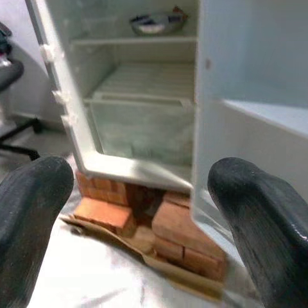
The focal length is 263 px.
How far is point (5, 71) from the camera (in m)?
1.150
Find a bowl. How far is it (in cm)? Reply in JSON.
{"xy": [155, 23], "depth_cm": 63.4}
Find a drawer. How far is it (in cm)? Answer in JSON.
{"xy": [141, 128], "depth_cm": 82.2}
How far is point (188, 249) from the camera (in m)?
0.749
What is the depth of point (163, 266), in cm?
81.0
